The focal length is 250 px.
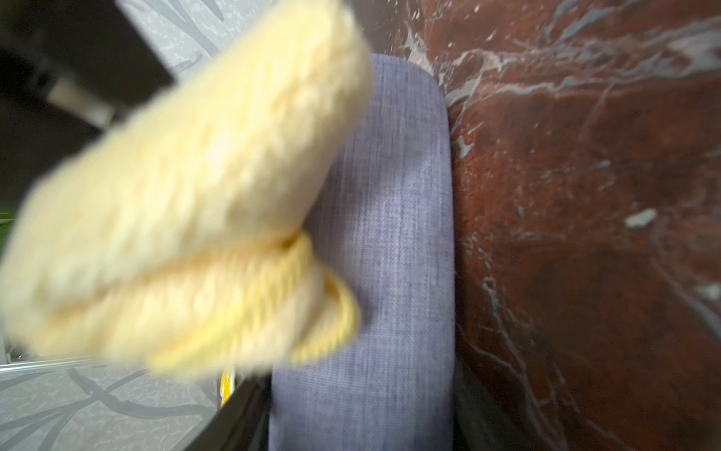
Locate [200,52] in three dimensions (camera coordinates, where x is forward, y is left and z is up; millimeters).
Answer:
(585, 368, 372)

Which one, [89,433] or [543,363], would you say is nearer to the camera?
[543,363]

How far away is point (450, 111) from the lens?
0.11 m

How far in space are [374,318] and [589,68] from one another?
9.0cm

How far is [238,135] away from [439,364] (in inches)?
2.83

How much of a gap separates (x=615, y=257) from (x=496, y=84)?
6.7 cm

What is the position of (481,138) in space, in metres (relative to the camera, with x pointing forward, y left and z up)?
(0.098, -0.047, 0.031)

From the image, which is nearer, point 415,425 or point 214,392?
point 415,425

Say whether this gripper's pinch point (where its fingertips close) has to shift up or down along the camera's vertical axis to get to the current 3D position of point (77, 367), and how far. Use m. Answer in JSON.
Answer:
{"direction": "down", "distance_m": 0.259}

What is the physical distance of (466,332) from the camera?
94mm

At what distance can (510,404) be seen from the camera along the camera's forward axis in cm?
7.9

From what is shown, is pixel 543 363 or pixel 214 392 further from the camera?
pixel 214 392

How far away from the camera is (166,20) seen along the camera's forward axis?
0.55 meters

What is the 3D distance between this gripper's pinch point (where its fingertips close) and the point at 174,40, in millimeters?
763

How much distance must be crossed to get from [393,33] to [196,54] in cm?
64.1

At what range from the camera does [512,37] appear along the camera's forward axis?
0.09 m

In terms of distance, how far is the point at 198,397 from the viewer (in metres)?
0.62

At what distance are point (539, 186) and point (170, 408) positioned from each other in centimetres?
81.4

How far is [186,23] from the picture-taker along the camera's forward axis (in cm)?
55.5

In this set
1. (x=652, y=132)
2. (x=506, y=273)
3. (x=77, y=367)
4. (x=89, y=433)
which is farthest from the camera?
(x=77, y=367)

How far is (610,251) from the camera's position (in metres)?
0.06

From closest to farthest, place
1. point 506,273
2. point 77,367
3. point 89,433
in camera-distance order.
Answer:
point 506,273 → point 89,433 → point 77,367

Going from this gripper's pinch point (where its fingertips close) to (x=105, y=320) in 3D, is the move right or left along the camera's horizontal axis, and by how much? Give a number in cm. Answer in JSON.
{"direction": "left", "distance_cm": 4.5}

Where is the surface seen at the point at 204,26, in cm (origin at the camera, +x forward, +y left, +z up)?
(56.3, 34.6, 41.4)

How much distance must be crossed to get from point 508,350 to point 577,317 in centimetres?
2.2

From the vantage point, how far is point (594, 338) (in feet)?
0.21

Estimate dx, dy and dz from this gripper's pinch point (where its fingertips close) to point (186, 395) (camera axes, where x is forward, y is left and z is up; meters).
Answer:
(0.516, 0.419, -0.337)
